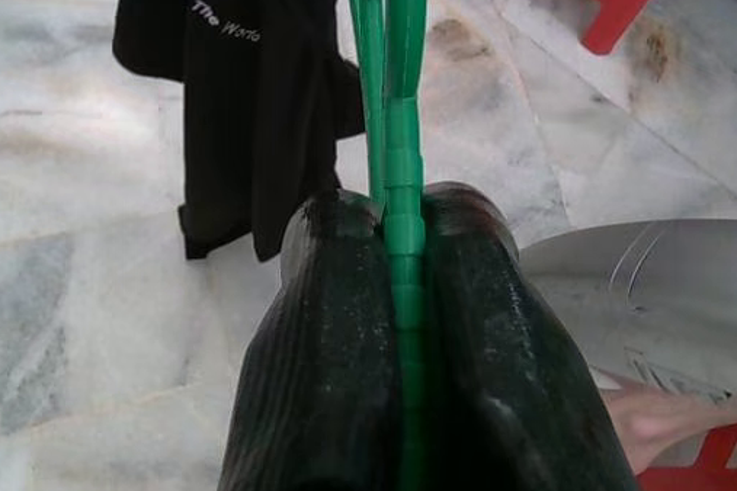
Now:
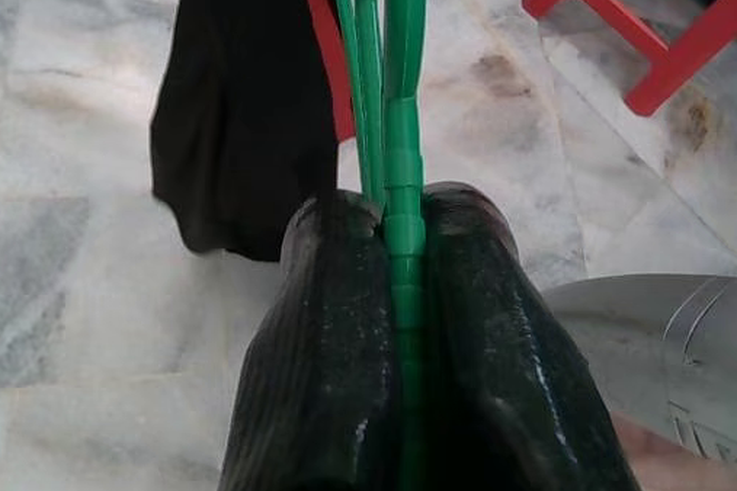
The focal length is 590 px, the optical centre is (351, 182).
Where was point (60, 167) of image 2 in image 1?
[37, 207]
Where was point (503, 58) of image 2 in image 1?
[456, 21]
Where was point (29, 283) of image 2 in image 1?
[28, 325]
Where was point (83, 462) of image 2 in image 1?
[111, 485]
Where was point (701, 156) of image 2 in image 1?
[664, 84]
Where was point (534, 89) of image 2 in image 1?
[491, 47]
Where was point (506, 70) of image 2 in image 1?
[460, 33]
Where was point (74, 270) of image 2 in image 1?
[69, 304]
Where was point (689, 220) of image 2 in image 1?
[661, 149]
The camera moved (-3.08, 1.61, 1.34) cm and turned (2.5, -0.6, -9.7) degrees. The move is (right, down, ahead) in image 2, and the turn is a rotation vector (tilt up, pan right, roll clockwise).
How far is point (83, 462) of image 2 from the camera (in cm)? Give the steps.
Same point in image 1: (111, 485)
Lens distortion: small
Corrected for the turn = (111, 485) rotated by (-2.5, 0.6, 9.7) degrees = (62, 471)
Disparity in x = 62 - 83 = -21 px
Pixels from centre = 62 - 351 = -289 px
Depth = (focal length * move right - pixels from centre * move ahead) / disparity = (590 * (-3.08) - (-289) * 1.34) / (-21) = (-1817.2 - (-387.26)) / (-21) = -1429.94 / (-21) = 68.1 cm
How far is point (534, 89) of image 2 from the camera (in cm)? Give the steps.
Same point in image 1: (491, 47)
Lens distortion: small
Corrected for the turn = (491, 47) rotated by (-2.5, 0.6, 9.7) degrees = (515, 99)
Disparity in x = 515 - 534 = -19 px
Pixels from centre = 515 - 351 = 164 px
Depth = (focal length * move right - pixels from centre * move ahead) / disparity = (590 * (-3.08) - 164 * 1.34) / (-19) = (-1817.2 - 219.76) / (-19) = -2036.96 / (-19) = 107.2 cm
